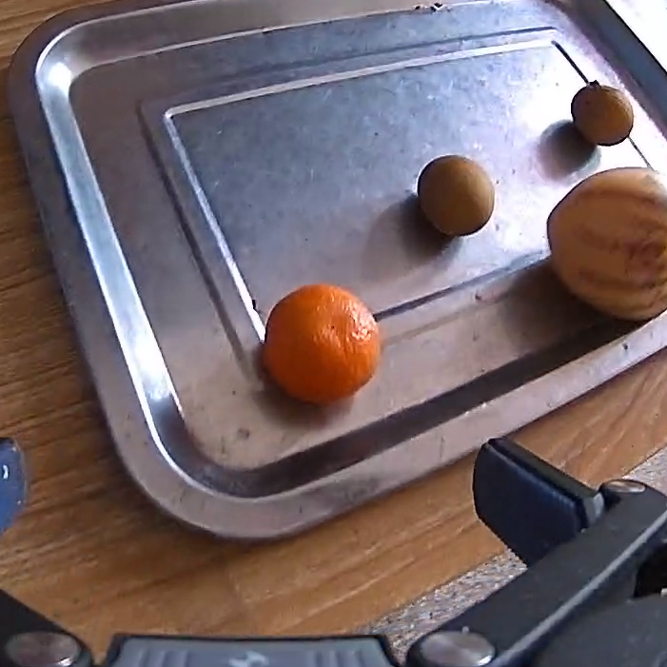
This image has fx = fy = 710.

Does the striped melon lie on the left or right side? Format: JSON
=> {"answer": "right"}
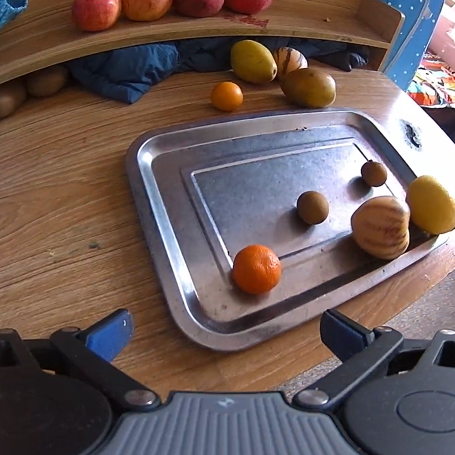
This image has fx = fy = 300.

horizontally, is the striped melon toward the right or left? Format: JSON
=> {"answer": "right"}
